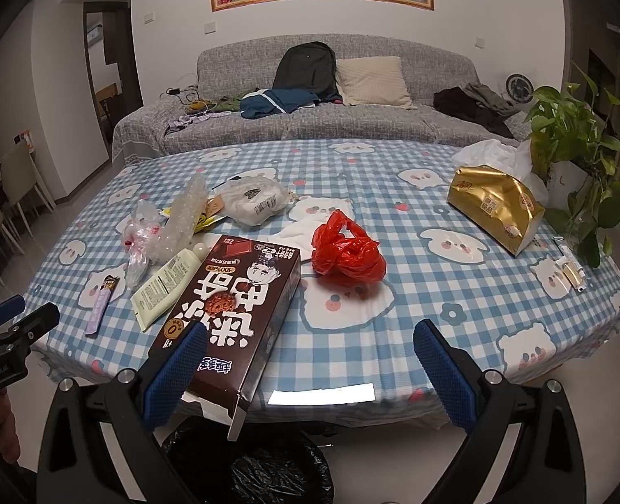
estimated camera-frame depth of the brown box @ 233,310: 19.9 cm
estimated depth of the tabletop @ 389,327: 23.2 cm
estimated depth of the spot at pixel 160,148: 99.7 cm
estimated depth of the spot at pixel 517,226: 27.2 cm
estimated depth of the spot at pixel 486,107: 106.6 cm
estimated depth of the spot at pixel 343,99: 118.6 cm
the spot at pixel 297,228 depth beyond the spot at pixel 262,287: 11.4 cm
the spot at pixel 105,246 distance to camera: 34.2 cm
